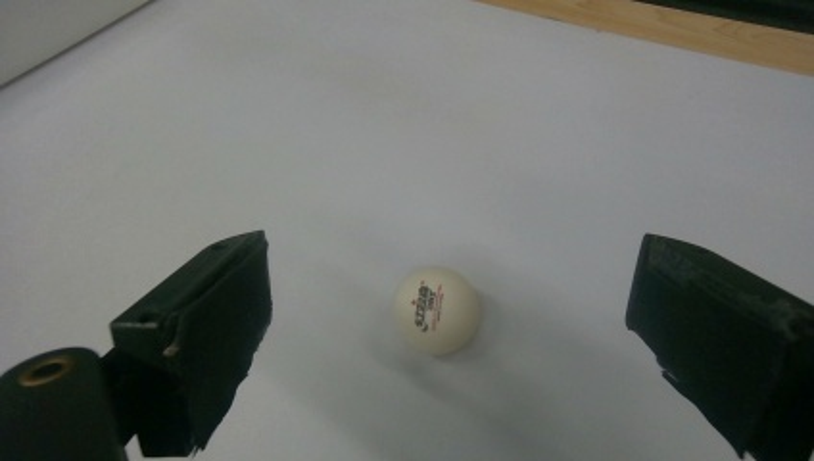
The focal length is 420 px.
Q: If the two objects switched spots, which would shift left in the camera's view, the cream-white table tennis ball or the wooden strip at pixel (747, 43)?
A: The wooden strip
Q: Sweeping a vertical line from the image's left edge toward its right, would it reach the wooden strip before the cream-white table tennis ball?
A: No
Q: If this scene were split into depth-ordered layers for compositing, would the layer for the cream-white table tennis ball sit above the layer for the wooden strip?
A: Yes
